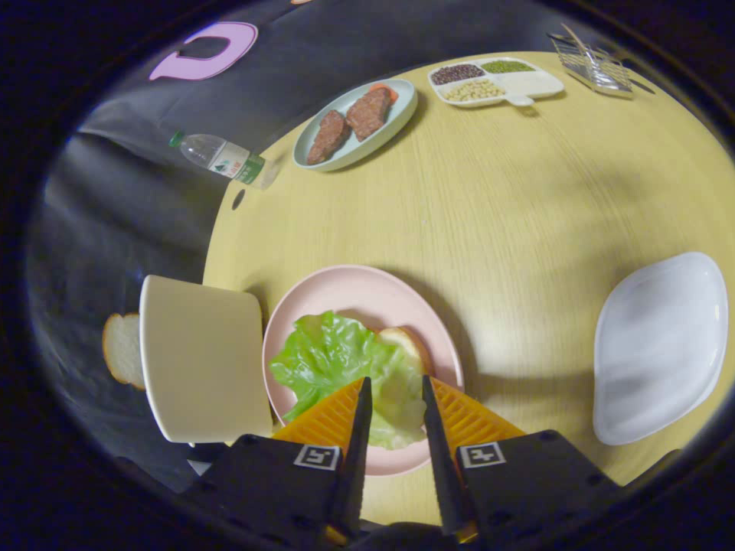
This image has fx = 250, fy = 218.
Q: how much deeper in the frame is the plastic bottle @ <222, 158> than the cream toaster @ <203, 360>
Reply in plain English.
A: Close to 11.4cm.
Q: Report the depth value at point <328, 370>. Reply in plain English.
A: 17.8cm, roughly.
Q: Camera-to-pink plate @ <364, 287> range? Reply in plain English.
A: 20.1cm.
Q: what depth is the leafy greens @ <334, 360> at
Reply in plain English.
A: Looks like 17.9cm.
Q: point <263, 333> vs the round wooden table @ <517, 207>, which is further away
Reply in plain English.
A: It would be point <263, 333>.
Q: Does point <491, 359> sit beyond the 27cm mark from the camera? True or false?
A: false
Q: How distant is the cream toaster @ <203, 360> from the leafy greens @ <334, 360>? Reply in plain English.
A: I get 16.4cm.
Q: What's the depth of point <284, 328> in this frame? Reply in plain English.
A: I'd say 24.9cm.
